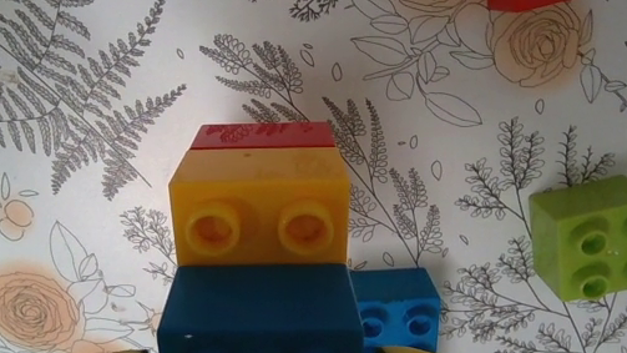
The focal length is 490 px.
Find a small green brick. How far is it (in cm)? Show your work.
Position in the image: (593, 227)
Opposite edges: (589, 183), (599, 295)
Apparent size = sqrt((599 - 589)^2 + (295 - 183)^2) = 112 px
Physical size: about 3.6 cm
Depth = focal length * physical size / apparent size = 490 * 3.6 / 112 = 15.8 cm
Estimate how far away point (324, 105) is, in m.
0.156
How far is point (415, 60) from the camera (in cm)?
15.0
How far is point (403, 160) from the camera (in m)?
0.162
